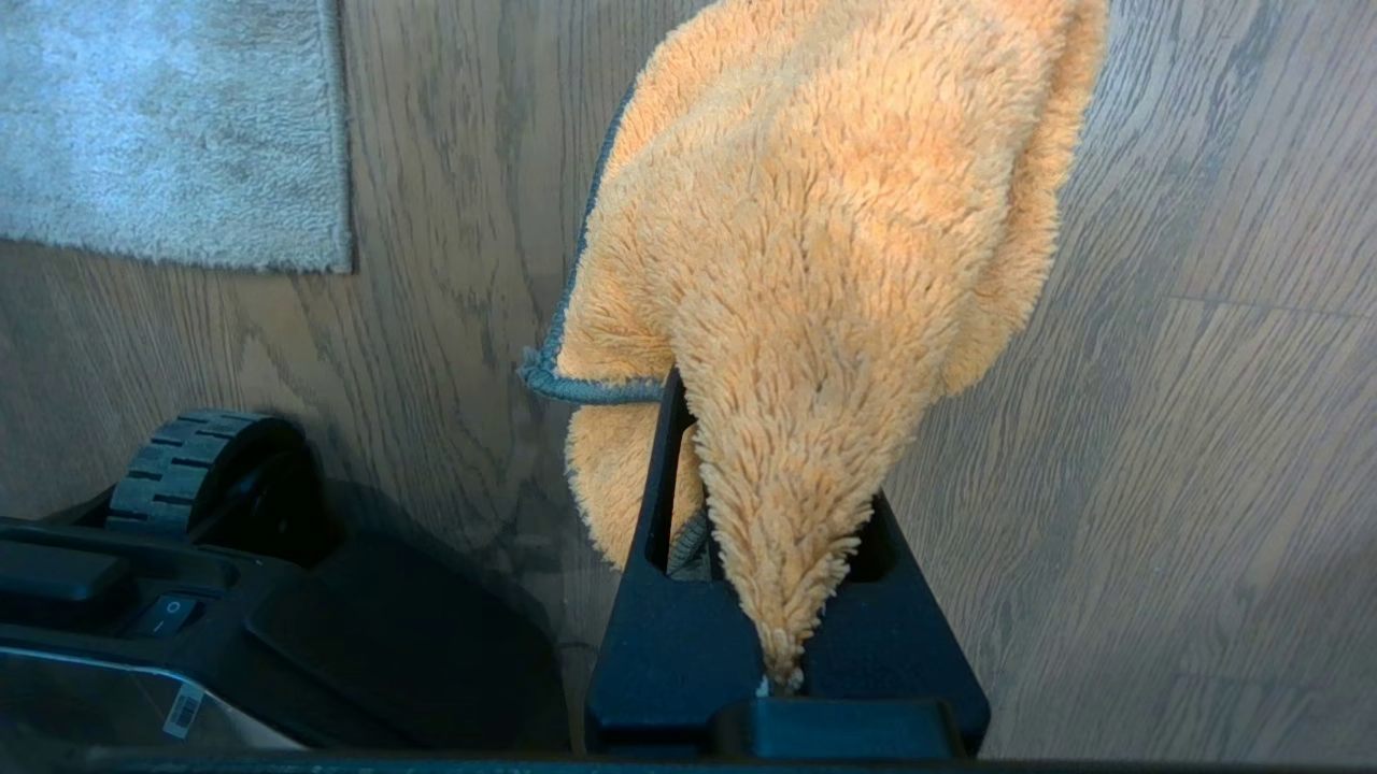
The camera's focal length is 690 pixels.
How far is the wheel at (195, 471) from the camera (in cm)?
44.5
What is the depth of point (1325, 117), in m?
0.399
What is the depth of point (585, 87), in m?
0.413
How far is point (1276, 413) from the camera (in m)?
0.477
